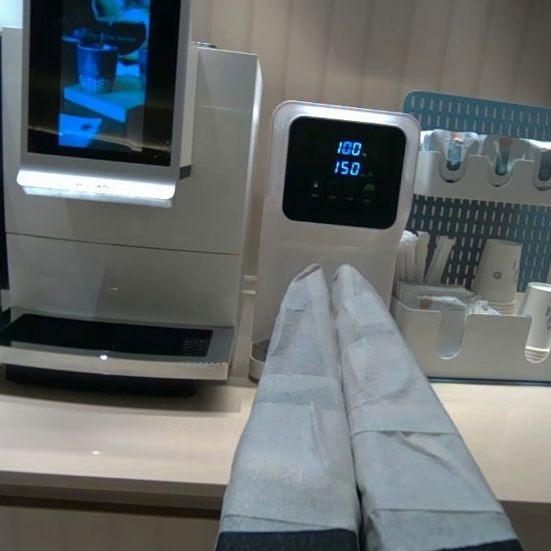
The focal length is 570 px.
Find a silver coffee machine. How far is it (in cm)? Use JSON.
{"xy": [130, 101], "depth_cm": 56.1}
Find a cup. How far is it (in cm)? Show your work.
Position in the image: (499, 263)
Edges: (477, 274), (518, 278)
Size in the image = √((518 − 477)² + (278 − 274)²) = 41 px
Real size ≈ 5.9 cm
Distance = focal length × real size / size in the image = 570 × 5.9 / 41 = 82.0 cm
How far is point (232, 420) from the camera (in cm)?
62.8
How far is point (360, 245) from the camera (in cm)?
71.2
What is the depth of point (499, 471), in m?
0.585
